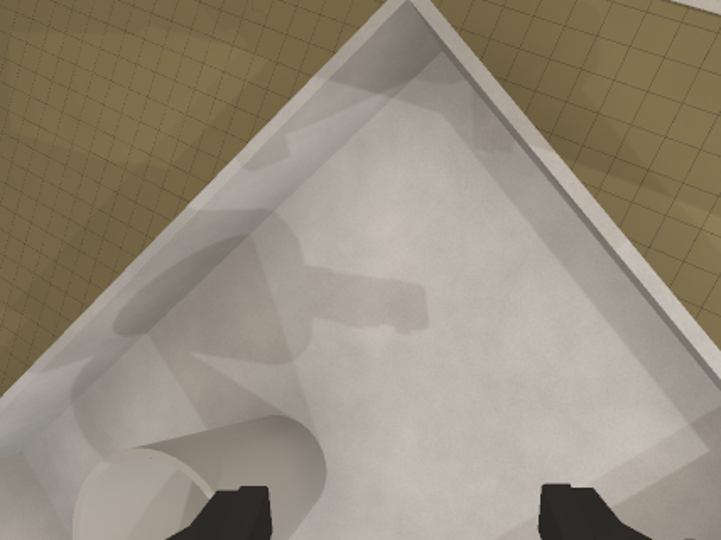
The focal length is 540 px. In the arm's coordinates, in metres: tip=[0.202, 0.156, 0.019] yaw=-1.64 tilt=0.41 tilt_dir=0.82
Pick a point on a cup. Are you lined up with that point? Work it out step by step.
Cup: at (215, 463)
Where the gripper would land: (482, 401)
Offset right in the picture ~ -0.077 m
Offset up in the picture ~ -0.009 m
Picture right, in the arm's axes = (cos(yaw), sin(yaw)) = (cos(-1.64), sin(-1.64)) = (-0.069, -0.998)
Picture up, in the arm's axes = (-sin(yaw), cos(yaw)) = (0.998, -0.069)
Move = offset right * picture right + offset up * picture up = -0.077 * (-0.069, -0.998) + (-0.009) * (0.998, -0.069) = (-0.004, 0.077) m
Goal = tip + move = (0.202, 0.156) + (-0.004, 0.077) = (0.198, 0.233) m
Distance to move = sqrt((-0.004)**2 + 0.077**2) = 0.077 m
Lined up (within 0.02 m)? 0.077 >= 0.02, so no
